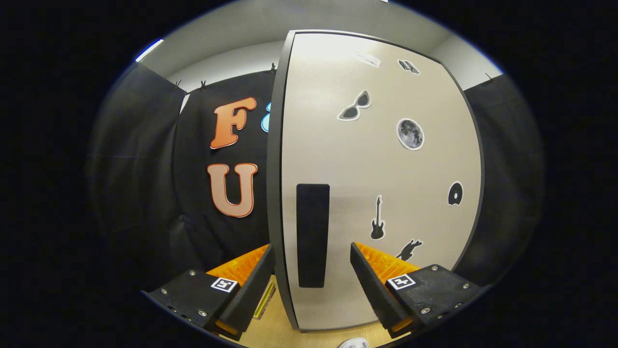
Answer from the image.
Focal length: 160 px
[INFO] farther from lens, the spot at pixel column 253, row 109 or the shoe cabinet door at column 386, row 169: The spot at pixel column 253, row 109.
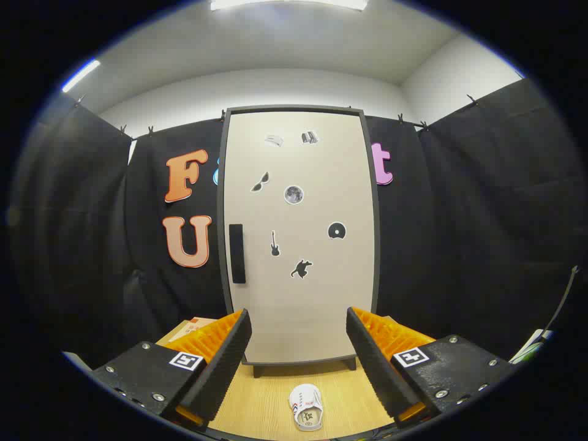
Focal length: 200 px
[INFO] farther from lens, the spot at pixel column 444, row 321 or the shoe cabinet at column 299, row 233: The spot at pixel column 444, row 321.
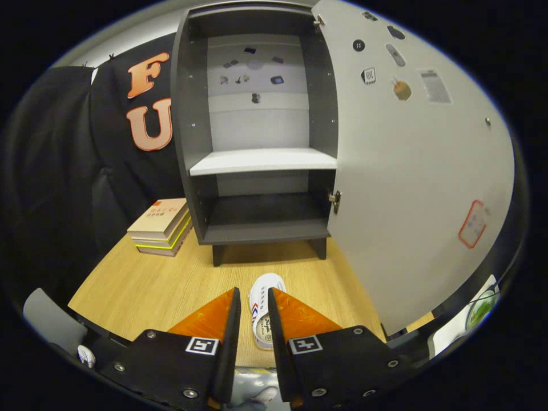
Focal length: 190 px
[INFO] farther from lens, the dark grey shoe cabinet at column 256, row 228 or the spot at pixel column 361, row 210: The dark grey shoe cabinet at column 256, row 228.
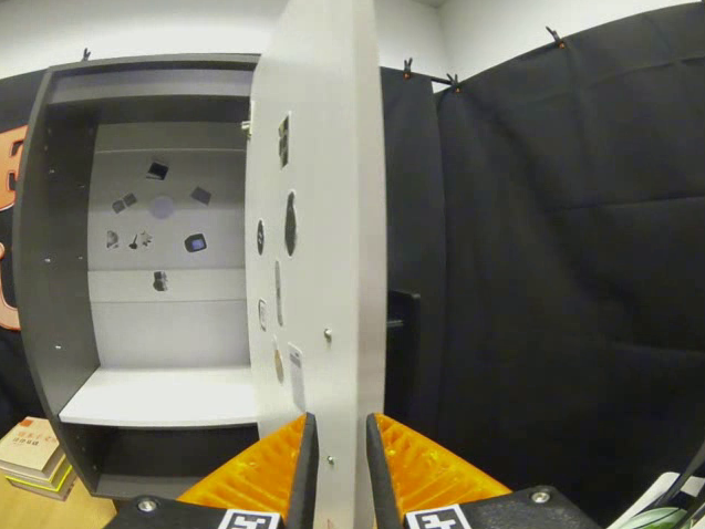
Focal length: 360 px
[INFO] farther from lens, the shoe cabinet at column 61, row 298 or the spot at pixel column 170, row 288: The spot at pixel column 170, row 288.
